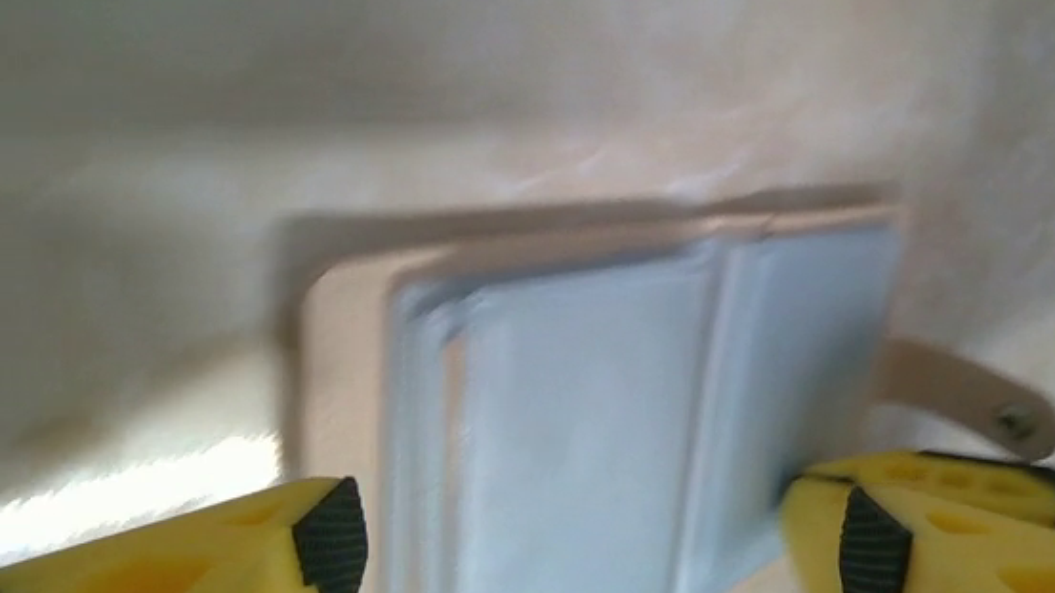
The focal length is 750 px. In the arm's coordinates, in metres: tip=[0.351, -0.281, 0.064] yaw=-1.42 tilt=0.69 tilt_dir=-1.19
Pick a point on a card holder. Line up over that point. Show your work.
Card holder: at (573, 428)
Going straight down, the gripper lands at: (427, 374)
Gap right in the picture ≈ 0.030 m
Gap up in the picture ≈ -0.022 m
Picture right, in the arm's axes = (cos(yaw), sin(yaw)) = (cos(-1.42), sin(-1.42)) = (0.150, -0.989)
Picture up, in the arm's axes = (-sin(yaw), cos(yaw)) = (0.989, 0.150)
Move = gap right * picture right + gap up * picture up = 0.030 * (0.150, -0.989) + (-0.022) * (0.989, 0.150) = (-0.017, -0.033) m
New position = tip + move = (0.351, -0.281) + (-0.017, -0.033) = (0.334, -0.314) m
Length of the move = sqrt((-0.017)^2 + (-0.033)^2) = 0.037 m
Lined up to begin with (within 0.02 m)? 0.037 >= 0.02, so no
